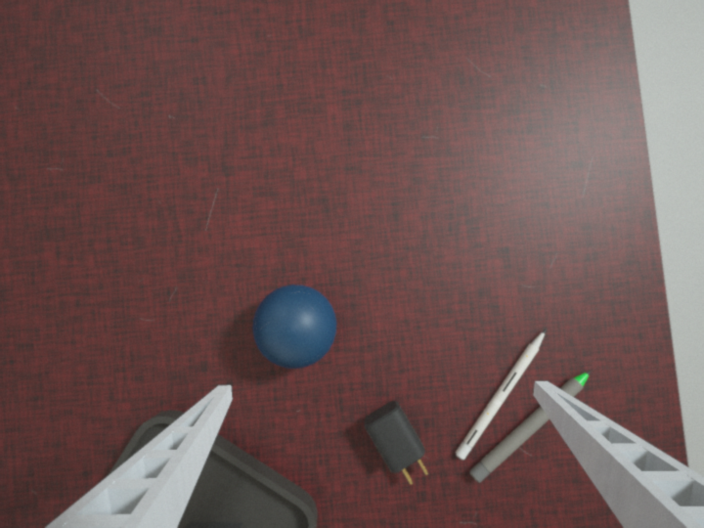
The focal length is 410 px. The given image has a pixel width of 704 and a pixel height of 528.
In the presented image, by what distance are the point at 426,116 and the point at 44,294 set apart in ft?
1.053

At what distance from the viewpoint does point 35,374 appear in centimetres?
30.9

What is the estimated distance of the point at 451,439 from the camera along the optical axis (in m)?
0.307

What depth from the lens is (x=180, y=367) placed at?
0.310m

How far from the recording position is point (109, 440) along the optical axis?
1.006 feet

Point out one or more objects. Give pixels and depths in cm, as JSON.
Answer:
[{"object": "plug", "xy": [395, 438], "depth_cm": 28.3}, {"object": "pen", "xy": [499, 397], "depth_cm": 30.2}, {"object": "ball", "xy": [294, 327], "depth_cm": 25.6}]

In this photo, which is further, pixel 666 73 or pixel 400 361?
pixel 666 73

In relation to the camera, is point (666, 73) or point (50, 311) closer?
point (50, 311)

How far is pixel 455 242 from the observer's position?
12.42 inches

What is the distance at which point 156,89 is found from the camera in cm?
32.2

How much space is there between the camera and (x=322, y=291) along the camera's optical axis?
12.33 inches

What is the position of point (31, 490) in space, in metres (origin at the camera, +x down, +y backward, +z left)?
(0.166, -0.305, 0.235)

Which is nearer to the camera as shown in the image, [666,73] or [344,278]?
[344,278]

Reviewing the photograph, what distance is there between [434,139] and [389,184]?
0.163 ft

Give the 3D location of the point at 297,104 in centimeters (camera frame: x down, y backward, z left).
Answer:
(-12.4, -32.1, 4.2)

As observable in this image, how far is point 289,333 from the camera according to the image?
0.837ft

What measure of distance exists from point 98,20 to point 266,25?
132 millimetres

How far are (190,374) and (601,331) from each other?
31.1 cm
